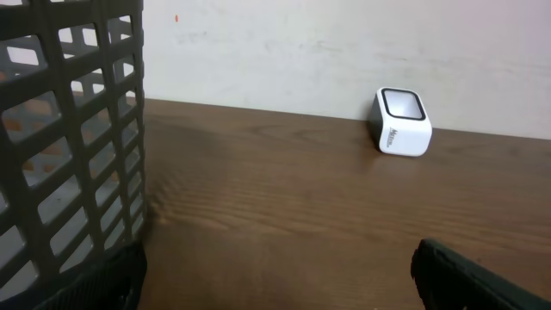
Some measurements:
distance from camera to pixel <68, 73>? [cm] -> about 12.2 centimeters
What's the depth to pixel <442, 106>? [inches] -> about 24.3 inches
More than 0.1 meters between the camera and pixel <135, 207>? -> yes
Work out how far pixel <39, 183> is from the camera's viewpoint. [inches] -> about 4.6 inches
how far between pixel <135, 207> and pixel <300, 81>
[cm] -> about 43.4 centimeters
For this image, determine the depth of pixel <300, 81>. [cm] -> about 57.5 centimeters
